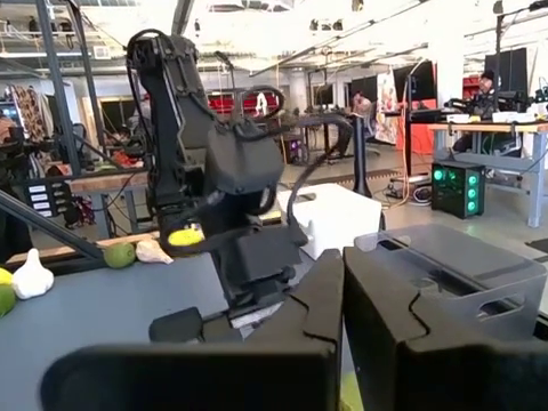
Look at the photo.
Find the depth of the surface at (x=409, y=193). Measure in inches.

The surface at (x=409, y=193) is at a depth of 160.4 inches.

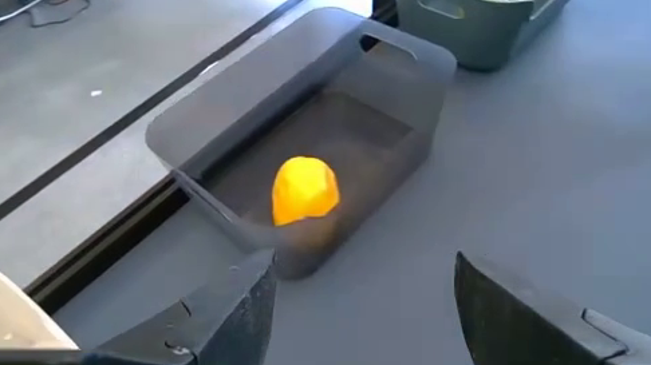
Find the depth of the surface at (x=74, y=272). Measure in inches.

The surface at (x=74, y=272) is at a depth of 12.0 inches.

